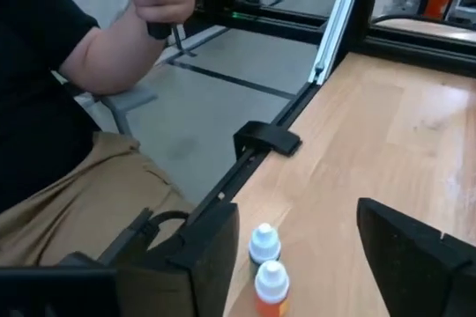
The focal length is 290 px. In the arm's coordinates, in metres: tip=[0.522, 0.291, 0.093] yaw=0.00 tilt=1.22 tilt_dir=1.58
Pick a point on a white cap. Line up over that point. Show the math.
White cap: pixel (271, 278)
Going straight down, the gripper lands at: (293, 305)
Offset right in the picture ≈ -0.012 m
Offset up in the picture ≈ -0.004 m
Picture right, in the arm's axes = (cos(yaw), sin(yaw)) = (cos(0.00), sin(0.00)) = (1.000, 0.000)
Picture up, in the arm's axes = (-sin(yaw), cos(yaw)) = (0.000, 1.000)
Move = offset right * picture right + offset up * picture up = -0.012 * (1.000, 0.000) + (-0.004) * (0.000, 1.000) = (-0.012, -0.004) m
New position = tip + move = (0.522, 0.291) + (-0.012, -0.004) = (0.510, 0.287) m
Length of the move = sqrt((-0.012)^2 + (-0.004)^2) = 0.013 m
Lined up already (within 0.02 m)? 0.013 < 0.02, so yes
